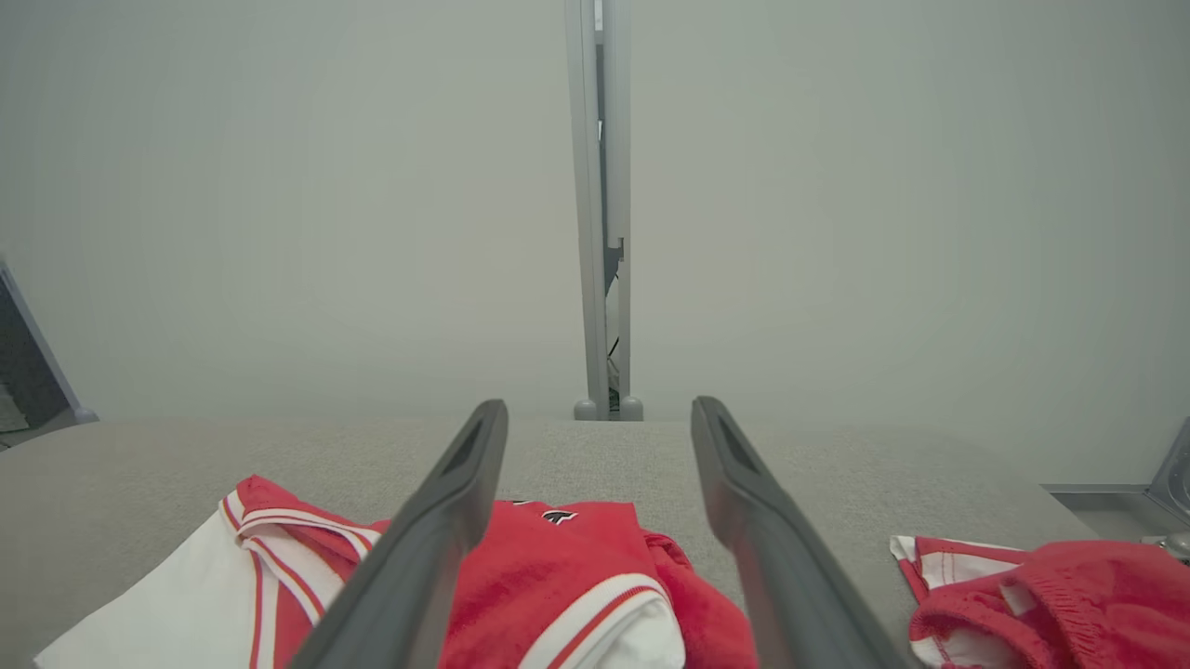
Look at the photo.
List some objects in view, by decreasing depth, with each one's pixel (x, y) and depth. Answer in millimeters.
red cloth garment: [312, 551], 272 mm
red cloth garment: [544, 583], 200 mm
red and white jersey: [582, 585], 191 mm

